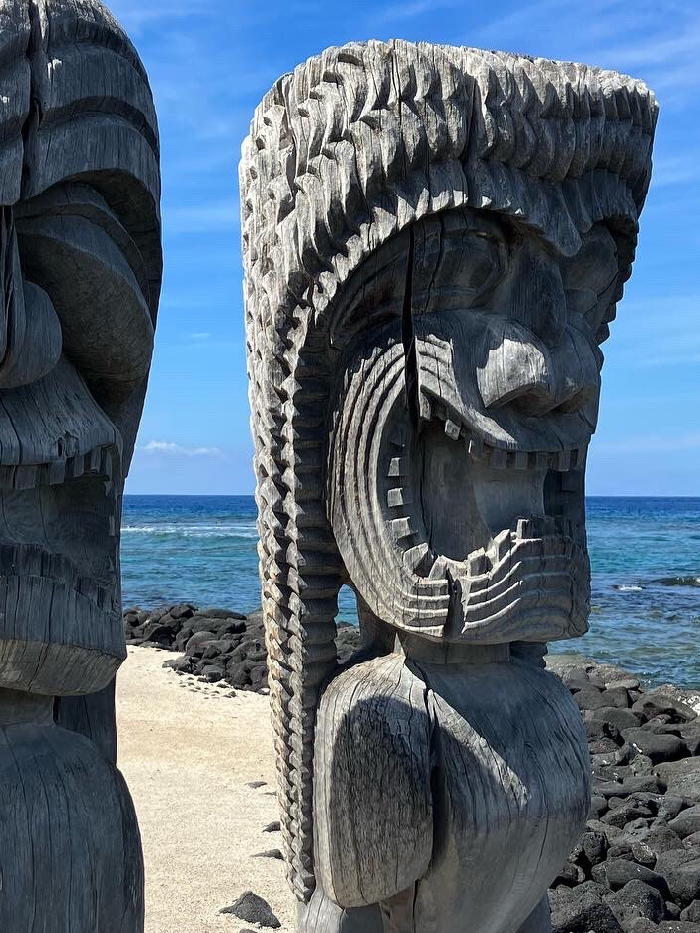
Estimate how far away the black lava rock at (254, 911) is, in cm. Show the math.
Edges: (223, 907), (279, 927)
Actual span: about 31.2 cm
Span in pixels = sqrt((279 - 223)^2 + (927 - 907)^2) = 59 px
Focal length: about 1350 px
Distance = focal length * actual span / span in pixels = 1350 * 31.2 / 59 = 713.9 cm
